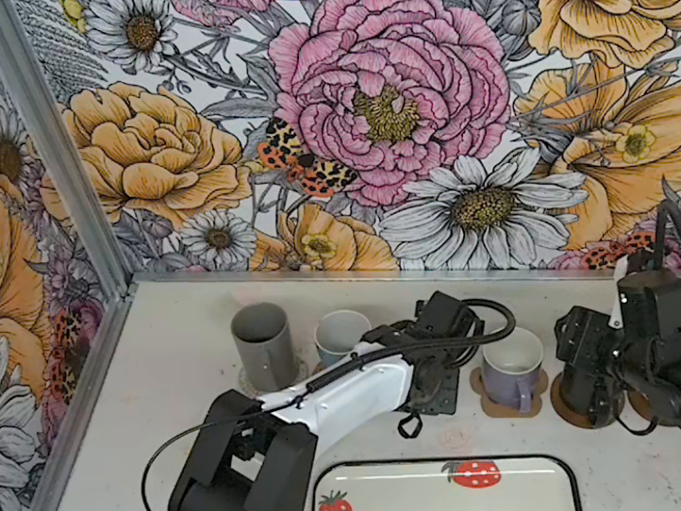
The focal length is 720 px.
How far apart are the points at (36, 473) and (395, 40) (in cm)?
79.6
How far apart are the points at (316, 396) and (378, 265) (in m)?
0.680
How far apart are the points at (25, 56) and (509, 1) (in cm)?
64.9
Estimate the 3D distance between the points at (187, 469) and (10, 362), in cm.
54.0
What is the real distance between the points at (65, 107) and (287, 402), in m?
0.714
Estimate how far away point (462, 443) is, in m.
1.031
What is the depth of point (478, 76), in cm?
101.2
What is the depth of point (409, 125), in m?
1.070
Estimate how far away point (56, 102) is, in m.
1.030
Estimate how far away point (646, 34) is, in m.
0.970
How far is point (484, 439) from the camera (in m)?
1.036
